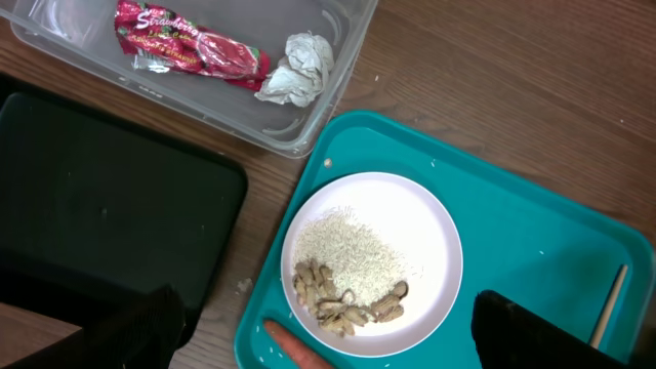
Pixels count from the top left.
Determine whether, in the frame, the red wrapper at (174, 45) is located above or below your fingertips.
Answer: above
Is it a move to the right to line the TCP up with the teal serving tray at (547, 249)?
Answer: yes
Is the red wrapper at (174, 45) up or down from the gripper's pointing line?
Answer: up
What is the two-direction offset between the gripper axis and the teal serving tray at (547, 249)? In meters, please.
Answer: right 0.25 m, down 0.16 m
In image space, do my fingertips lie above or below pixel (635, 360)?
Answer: above
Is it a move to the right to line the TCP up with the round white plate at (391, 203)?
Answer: yes
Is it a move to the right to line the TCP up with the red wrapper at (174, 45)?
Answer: no
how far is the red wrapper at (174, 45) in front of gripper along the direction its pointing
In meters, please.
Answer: 0.26 m
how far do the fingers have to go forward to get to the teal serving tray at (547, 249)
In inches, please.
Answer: 9 in
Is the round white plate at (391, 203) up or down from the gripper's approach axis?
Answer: down
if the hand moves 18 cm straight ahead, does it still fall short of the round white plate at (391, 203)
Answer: yes
